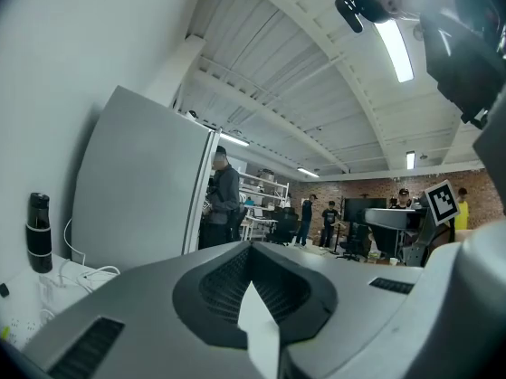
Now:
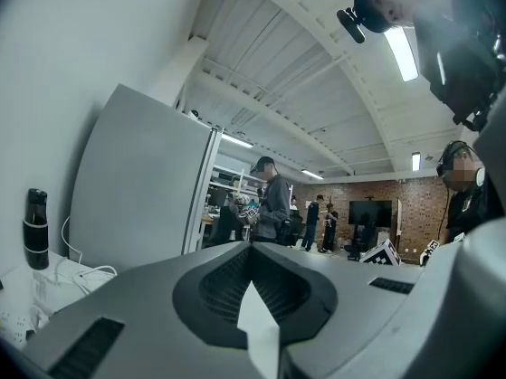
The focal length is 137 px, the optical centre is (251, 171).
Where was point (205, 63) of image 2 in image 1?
[201, 62]
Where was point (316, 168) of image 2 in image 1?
[312, 166]
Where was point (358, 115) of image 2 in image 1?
[354, 114]
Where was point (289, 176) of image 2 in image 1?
[285, 174]
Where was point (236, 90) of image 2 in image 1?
[233, 88]
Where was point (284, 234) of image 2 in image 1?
[280, 232]
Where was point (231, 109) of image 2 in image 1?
[227, 108]
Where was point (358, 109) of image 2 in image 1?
[354, 109]
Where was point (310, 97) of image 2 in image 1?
[306, 96]
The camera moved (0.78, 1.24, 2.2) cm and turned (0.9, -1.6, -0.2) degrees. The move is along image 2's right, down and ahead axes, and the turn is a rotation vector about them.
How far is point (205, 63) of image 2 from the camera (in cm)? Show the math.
In image 1: (201, 62)
Lens distortion: too large to triangulate
Depth: about 170.0 cm
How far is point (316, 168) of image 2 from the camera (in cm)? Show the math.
In image 1: (312, 166)
Lens distortion: small
Without the rotation = (312, 166) rotated by (-0.9, 1.6, 0.2) degrees = (317, 168)
Shift in x = 317 - 316 = 1 px, too small to triangulate
Depth: about 458.7 cm
